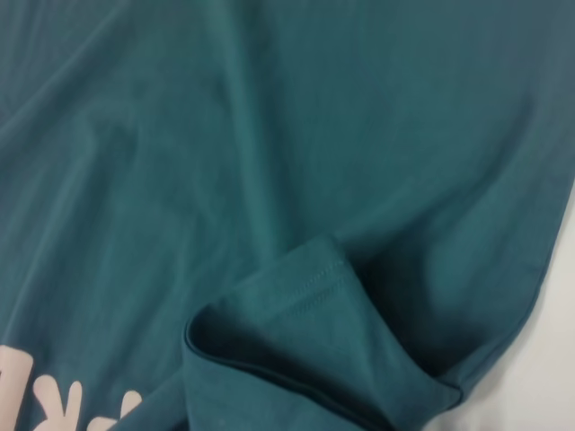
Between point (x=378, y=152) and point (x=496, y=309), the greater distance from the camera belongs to point (x=378, y=152).
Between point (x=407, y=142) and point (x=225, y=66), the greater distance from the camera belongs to point (x=225, y=66).
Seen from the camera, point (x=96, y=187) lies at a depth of 29.7 cm.
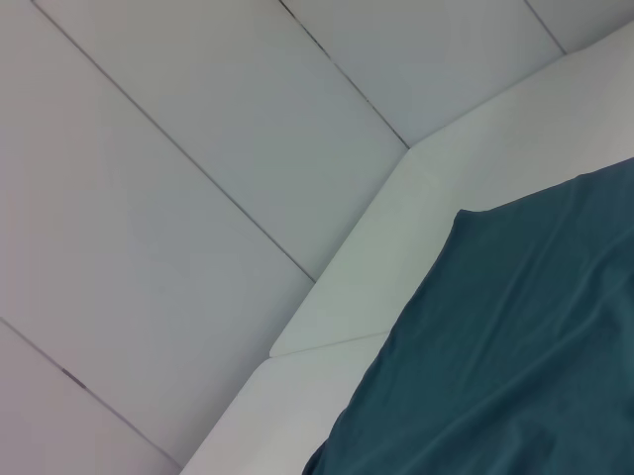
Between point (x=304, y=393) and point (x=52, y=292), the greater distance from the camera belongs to point (x=52, y=292).
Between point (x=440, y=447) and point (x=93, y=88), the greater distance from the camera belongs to point (x=93, y=88).
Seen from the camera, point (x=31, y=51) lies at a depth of 97.9 cm.
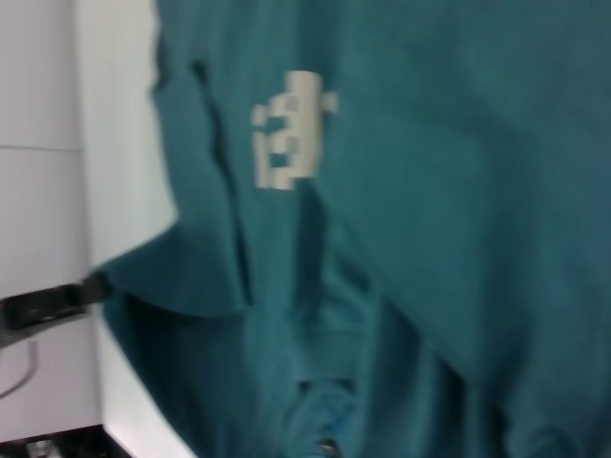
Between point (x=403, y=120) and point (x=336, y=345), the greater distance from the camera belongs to point (x=336, y=345).
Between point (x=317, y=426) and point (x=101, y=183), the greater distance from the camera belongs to point (x=101, y=183).
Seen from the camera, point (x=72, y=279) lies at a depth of 84.1 cm.
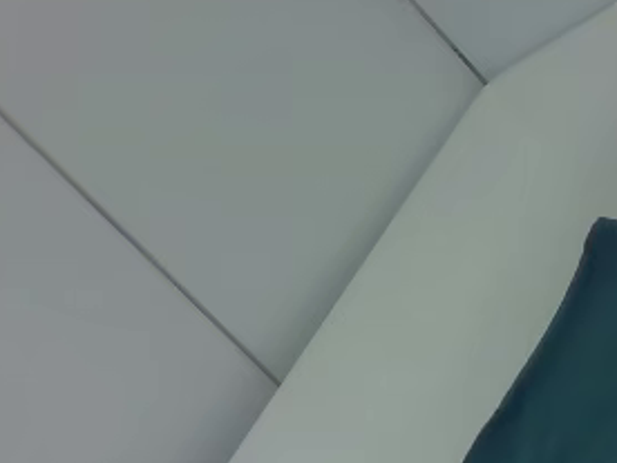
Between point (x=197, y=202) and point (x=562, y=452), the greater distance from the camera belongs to point (x=197, y=202).
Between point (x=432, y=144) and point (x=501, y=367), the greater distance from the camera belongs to point (x=432, y=144).
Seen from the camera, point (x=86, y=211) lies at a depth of 109.7 cm.
